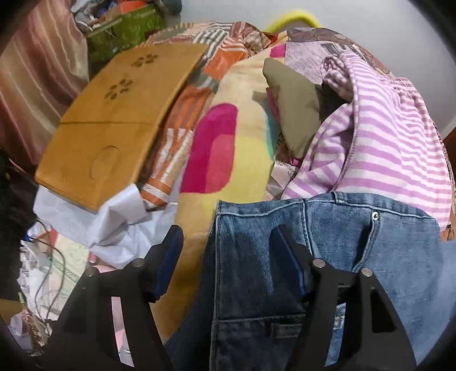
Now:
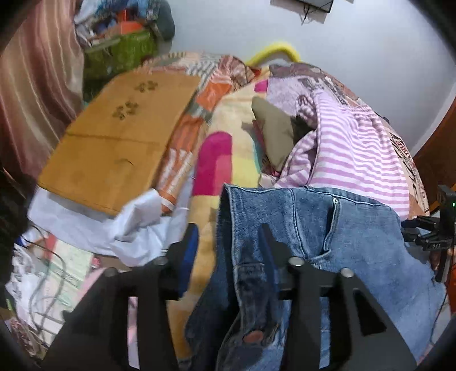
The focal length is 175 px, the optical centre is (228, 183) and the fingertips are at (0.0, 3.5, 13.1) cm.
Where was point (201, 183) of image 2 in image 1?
[191, 174]
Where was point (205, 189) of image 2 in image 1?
[195, 182]
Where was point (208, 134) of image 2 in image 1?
[210, 108]
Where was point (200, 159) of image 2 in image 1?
[194, 141]
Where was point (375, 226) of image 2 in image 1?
[418, 246]
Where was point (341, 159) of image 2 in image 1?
[386, 149]
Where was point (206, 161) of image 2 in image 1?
[201, 143]
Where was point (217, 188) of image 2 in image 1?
[210, 183]
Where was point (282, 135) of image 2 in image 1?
[304, 109]
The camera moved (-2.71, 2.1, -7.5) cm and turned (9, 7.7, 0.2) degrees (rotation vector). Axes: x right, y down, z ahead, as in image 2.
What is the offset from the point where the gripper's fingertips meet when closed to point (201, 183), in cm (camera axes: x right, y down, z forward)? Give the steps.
Match in image 1: (191, 174)
Lens distortion: small
With the camera's turn undone = (191, 174) rotated by (-9, -7.7, -0.2) degrees = (165, 202)
Parallax in x = 165 - 201 = -36 px
Pixels from centre = 165 - 228 = -63 px
Depth = (focal length * move right - pixels from centre * move ahead) / parallax = (175 * (-2.71) - (-63) * (-7.5)) / (-36) = (-474.25 - 472.5) / (-36) = -946.75 / (-36) = 26.3 cm
Right of the camera = (x - centre x) * depth / focal length = (201 - 228) * 26.3 / 175 = -4.1 cm
Down from the camera = (y - centre y) * depth / focal length = (183 - 183) * 26.3 / 175 = 0.0 cm
Offset = (right, down, depth) - fingertips = (-4.1, 0.0, 26.3) - (0.0, 3.5, 13.1) = (-4.1, -3.5, 13.2) cm
Between the fingers? no
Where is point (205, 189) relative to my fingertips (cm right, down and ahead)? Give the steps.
Match in image 1: (195, 182)
Lens distortion: small
With the camera's turn undone = (195, 182) rotated by (-9, -7.7, -0.2) degrees = (169, 210)
Parallax in x = 169 - 205 = -36 px
Pixels from centre = 169 - 228 = -59 px
Depth = (focal length * move right - pixels from centre * move ahead) / parallax = (175 * (-2.71) - (-59) * (-7.5)) / (-36) = (-474.25 - 442.5) / (-36) = -916.75 / (-36) = 25.5 cm
Right of the camera: about -3.3 cm
Down from the camera: about 0.7 cm
Offset = (right, down, depth) - fingertips = (-3.3, 0.7, 25.5) - (0.0, 3.5, 13.1) = (-3.3, -2.8, 12.4) cm
Between the fingers? no
